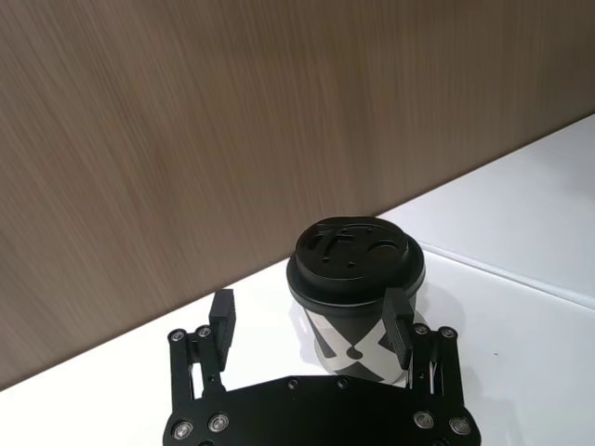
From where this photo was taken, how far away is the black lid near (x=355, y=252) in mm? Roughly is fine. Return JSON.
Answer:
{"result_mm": 218}
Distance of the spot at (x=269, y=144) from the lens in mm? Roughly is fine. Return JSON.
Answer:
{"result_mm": 366}
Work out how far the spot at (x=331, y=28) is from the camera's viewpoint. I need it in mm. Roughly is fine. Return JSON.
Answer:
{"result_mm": 347}
